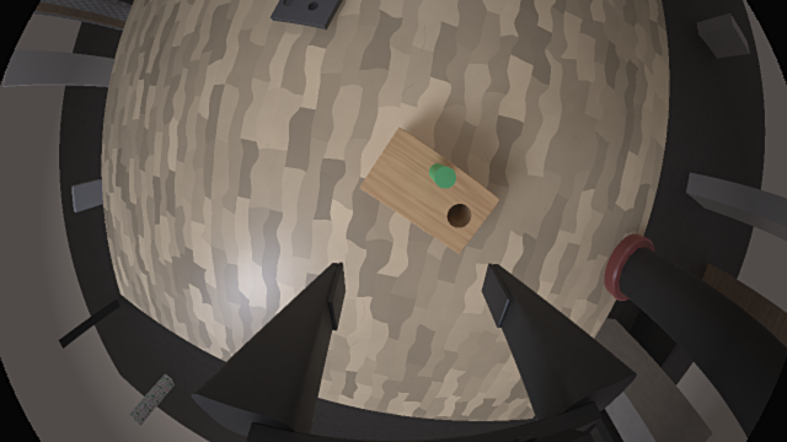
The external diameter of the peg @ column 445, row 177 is 1.3 cm.
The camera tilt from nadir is 16 degrees.
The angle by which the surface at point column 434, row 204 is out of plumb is 90 degrees.
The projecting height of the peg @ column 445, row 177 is 4.5 cm.
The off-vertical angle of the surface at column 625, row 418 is 0 degrees.
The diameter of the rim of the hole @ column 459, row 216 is 2.0 cm.
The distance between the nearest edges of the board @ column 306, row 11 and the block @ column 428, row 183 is 13.1 cm.
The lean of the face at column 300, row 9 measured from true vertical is 90 degrees.
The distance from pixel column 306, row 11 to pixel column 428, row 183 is 21.2 cm.
